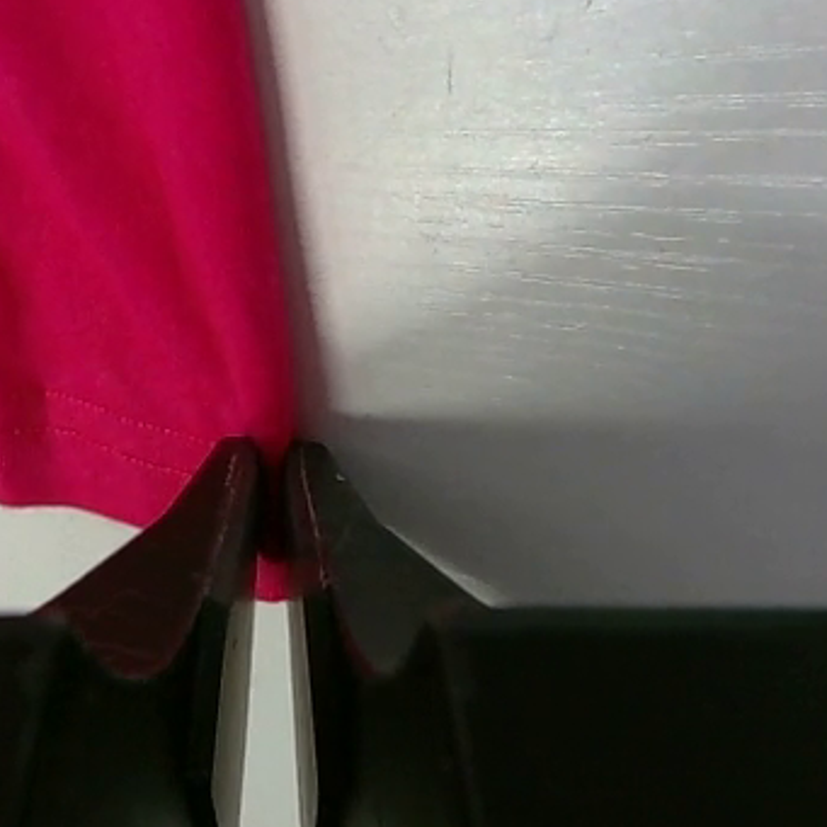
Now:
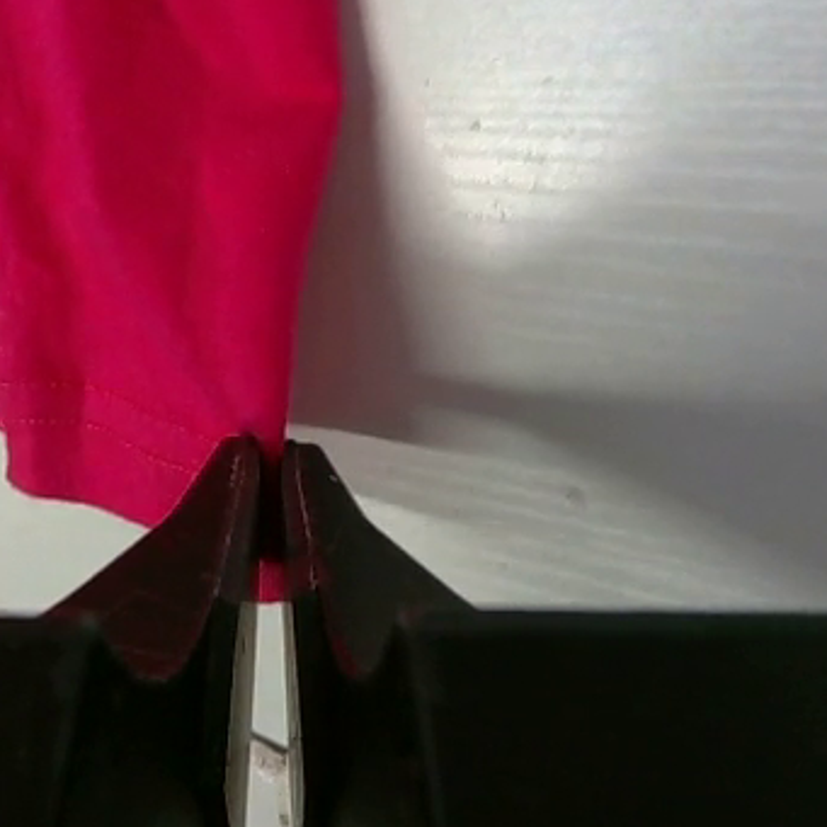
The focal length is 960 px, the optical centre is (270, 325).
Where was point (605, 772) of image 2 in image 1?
on the gripper
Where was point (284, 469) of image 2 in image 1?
on the gripper
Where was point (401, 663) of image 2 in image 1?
on the gripper
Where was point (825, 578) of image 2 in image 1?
out of view
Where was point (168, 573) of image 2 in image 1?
on the gripper
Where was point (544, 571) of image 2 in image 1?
hidden
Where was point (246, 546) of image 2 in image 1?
on the gripper
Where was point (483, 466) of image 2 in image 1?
hidden
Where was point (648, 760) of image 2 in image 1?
on the gripper
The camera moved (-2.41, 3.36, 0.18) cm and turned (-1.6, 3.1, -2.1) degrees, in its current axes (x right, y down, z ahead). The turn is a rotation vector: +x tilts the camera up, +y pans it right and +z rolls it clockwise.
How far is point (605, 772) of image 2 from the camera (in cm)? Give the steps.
Match in image 1: it moves with the camera, so can't triangulate
Depth by eye ≈ 3.0 cm
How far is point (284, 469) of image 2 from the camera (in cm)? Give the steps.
Match in image 1: it moves with the camera, so can't triangulate
Depth by eye ≈ 13.1 cm
